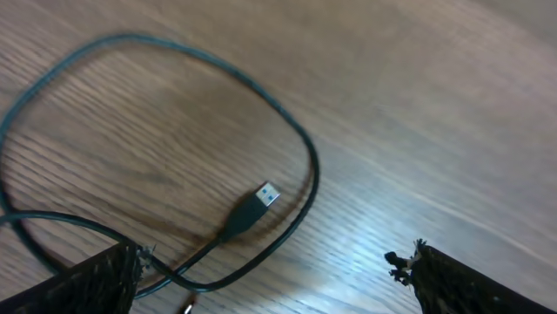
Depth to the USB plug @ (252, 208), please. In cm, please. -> 19.5 cm.
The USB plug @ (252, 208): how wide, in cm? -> 1.7 cm or so.
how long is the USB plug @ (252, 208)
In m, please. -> My estimate is 0.050 m.
